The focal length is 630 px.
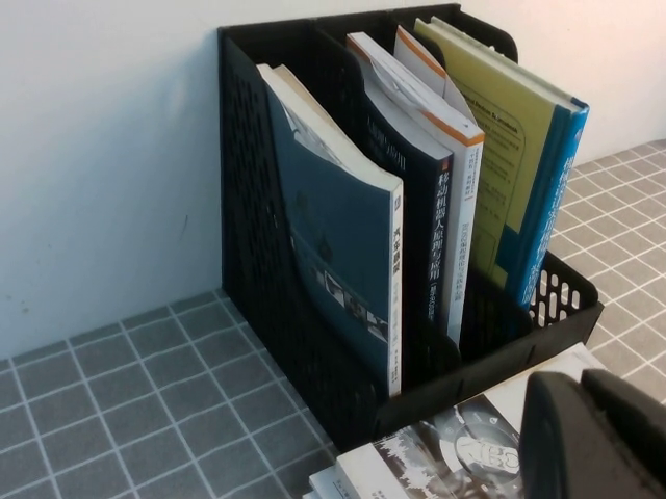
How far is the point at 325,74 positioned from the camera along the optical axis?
1.750 feet

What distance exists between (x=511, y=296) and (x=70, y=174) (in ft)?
1.267

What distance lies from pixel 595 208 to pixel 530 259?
42.4 centimetres

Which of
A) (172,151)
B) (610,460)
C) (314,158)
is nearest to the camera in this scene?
(610,460)

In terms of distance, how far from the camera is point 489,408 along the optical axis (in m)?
0.503

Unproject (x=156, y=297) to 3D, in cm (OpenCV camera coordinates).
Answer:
(-17.5, 4.1, 64.1)

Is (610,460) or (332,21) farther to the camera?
(332,21)

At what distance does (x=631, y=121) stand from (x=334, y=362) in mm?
754

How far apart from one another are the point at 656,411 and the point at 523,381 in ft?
1.503

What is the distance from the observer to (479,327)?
0.590 metres

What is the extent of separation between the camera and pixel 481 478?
451 mm

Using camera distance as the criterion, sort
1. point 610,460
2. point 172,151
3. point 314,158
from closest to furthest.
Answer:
point 610,460, point 314,158, point 172,151

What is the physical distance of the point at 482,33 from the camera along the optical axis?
0.608 m

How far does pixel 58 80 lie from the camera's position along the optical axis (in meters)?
0.470

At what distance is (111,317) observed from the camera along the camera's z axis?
24.51 inches

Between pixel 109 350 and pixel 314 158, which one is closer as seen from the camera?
pixel 314 158

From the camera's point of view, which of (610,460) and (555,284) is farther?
(555,284)

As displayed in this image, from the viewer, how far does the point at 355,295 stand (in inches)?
17.18

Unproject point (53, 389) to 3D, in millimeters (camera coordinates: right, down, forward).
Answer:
(-243, 116, 559)

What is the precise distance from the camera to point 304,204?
0.449 metres

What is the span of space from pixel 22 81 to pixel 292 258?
0.236m

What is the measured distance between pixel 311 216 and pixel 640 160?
77.7 centimetres

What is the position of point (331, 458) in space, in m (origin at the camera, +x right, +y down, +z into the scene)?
(0.002, 0.168, 0.525)
